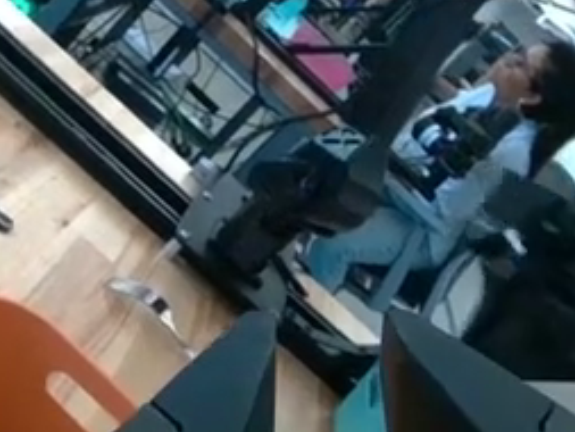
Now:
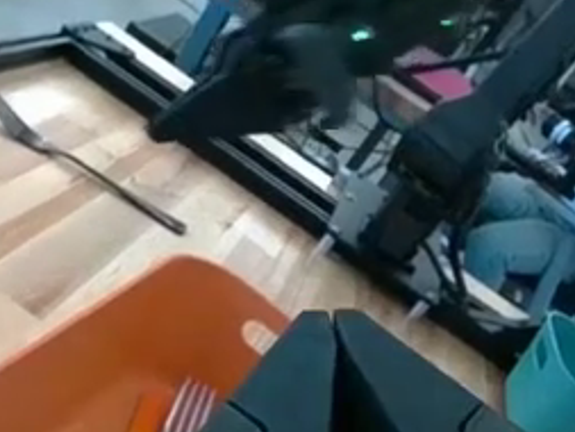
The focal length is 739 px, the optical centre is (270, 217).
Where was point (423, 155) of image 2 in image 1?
[285, 169]
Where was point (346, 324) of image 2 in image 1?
on the gripper
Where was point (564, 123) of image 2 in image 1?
[435, 127]
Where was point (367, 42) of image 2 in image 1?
moved
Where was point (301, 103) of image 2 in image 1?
moved
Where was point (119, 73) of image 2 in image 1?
out of view
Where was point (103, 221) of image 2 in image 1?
out of view
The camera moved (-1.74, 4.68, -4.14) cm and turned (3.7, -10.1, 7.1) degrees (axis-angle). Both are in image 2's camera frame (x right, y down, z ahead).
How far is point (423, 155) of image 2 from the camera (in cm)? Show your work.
Match in image 1: (285, 169)
Lens distortion: small
Without the rotation = (285, 169) rotated by (-3.7, 10.1, -7.1) degrees = (413, 207)
Shift in y = 207 − 155 = 52 px
Pixels from centre = 207 − 217 = -10 px
Depth = (focal length × move down − pixels from centre × move ahead) ÷ shift = (739 × 4.68 − (-10) × (-4.14)) ÷ 52 = (3458.52 − 41.4) ÷ 52 = 3417.12 ÷ 52 = 65.7 cm
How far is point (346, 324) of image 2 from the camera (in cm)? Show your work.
Match in image 1: it moves with the camera, so can't triangulate
Estimated depth ≈ 9.8 cm
